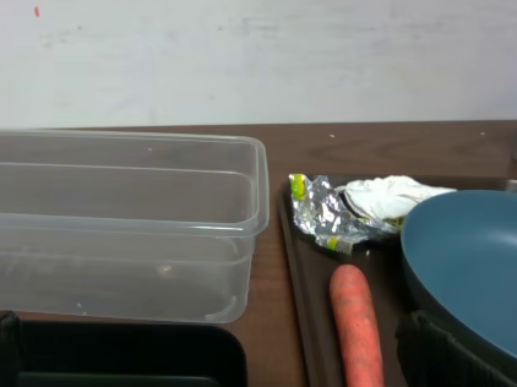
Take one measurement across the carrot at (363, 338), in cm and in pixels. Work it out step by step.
Physical size ≈ 2.5 cm
Endpoints: (340, 342), (377, 336)
Apparent size = √((377 − 340)² + (342 − 336)²) = 37 px
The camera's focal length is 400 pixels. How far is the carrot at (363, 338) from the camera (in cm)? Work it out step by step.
Depth = focal length × physical size ÷ apparent size = 400 × 2.5 ÷ 37 = 27.0 cm
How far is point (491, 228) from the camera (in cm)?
35.6
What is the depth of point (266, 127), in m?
0.607
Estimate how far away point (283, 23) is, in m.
0.543
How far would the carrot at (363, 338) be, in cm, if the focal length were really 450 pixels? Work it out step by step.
Depth = focal length × physical size ÷ apparent size = 450 × 2.5 ÷ 37 = 30.4 cm
